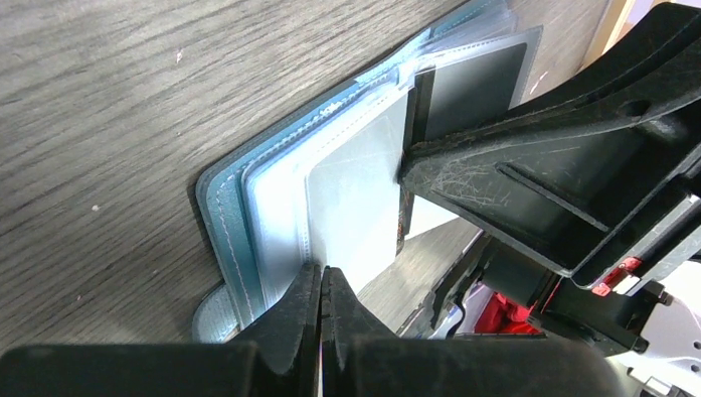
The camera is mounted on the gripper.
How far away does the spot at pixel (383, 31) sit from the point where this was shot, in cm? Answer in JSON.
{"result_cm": 13.3}
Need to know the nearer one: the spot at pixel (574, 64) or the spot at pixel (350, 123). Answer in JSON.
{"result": "spot at pixel (350, 123)"}
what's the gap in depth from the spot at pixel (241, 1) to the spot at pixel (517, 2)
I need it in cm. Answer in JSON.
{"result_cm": 12.7}
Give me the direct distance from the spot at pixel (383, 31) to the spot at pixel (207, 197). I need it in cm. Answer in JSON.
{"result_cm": 7.4}
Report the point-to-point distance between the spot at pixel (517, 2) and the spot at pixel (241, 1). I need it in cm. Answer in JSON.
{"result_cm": 17.0}
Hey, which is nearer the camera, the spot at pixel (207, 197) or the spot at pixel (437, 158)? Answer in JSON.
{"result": "spot at pixel (207, 197)"}
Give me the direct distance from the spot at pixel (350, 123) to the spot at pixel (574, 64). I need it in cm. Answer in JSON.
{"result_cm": 36.2}
